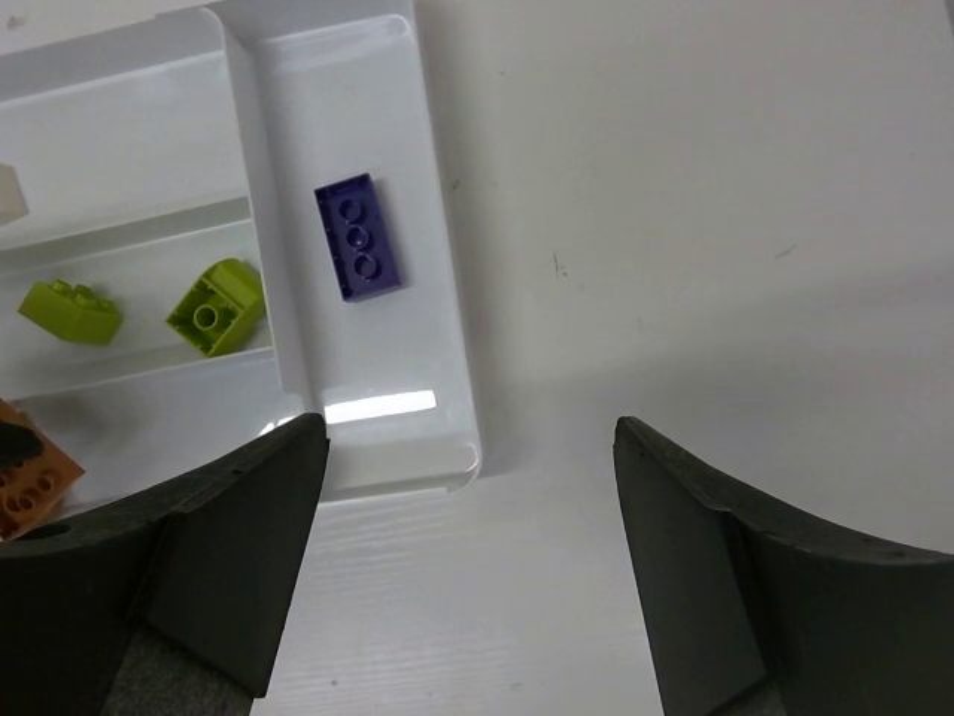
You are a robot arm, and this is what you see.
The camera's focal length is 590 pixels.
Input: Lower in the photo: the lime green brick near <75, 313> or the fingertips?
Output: The fingertips are lower in the photo.
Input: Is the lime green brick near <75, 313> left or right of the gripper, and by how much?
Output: It's 210 mm left.
